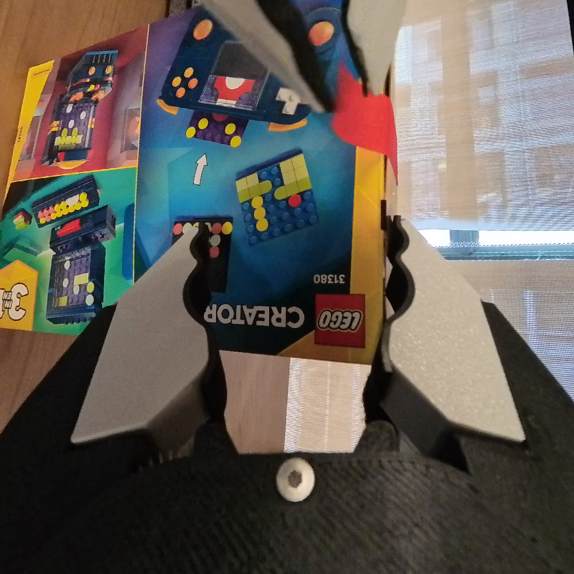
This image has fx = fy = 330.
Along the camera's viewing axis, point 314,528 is 1.9 in out.
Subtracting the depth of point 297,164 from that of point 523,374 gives -2.7 in.
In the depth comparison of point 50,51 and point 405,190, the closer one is point 50,51.
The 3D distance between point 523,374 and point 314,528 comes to 2.1 in.
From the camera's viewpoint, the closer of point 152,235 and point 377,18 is point 377,18.
